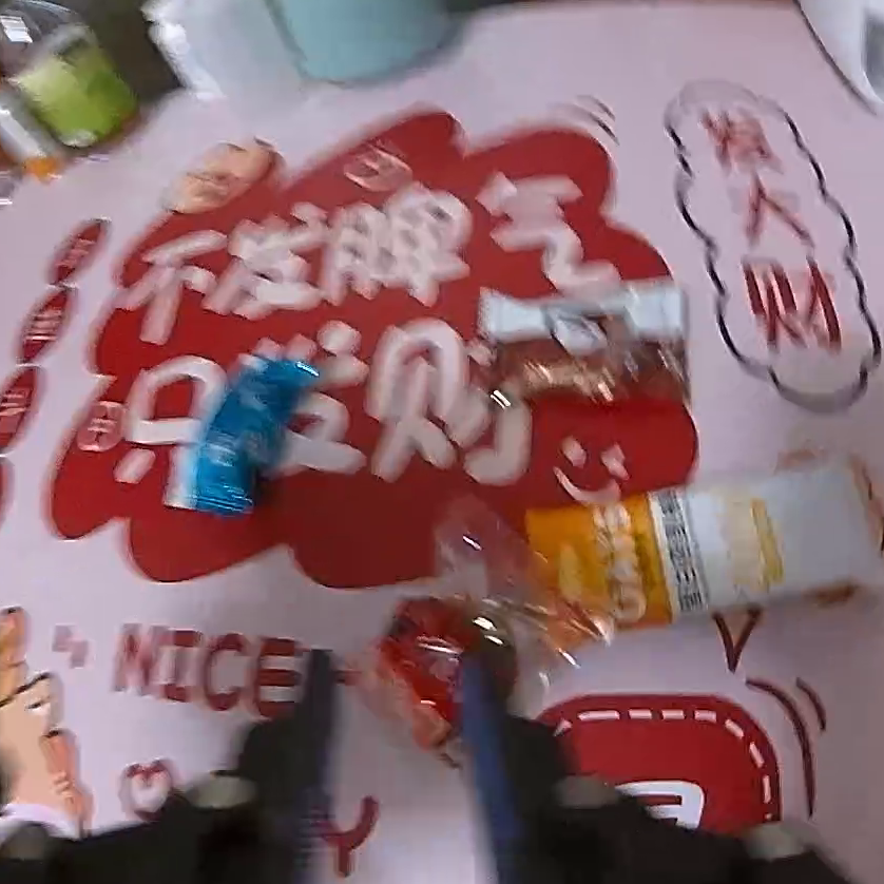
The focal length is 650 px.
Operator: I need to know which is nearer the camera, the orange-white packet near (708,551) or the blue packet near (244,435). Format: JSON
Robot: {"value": "orange-white packet"}
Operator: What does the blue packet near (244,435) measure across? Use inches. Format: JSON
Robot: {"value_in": 1.6}
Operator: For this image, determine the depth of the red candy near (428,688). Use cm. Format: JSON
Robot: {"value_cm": 18.6}
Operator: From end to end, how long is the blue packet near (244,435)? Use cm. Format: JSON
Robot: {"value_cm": 7.8}
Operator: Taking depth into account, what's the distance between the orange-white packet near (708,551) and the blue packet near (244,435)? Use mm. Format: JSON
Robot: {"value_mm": 187}
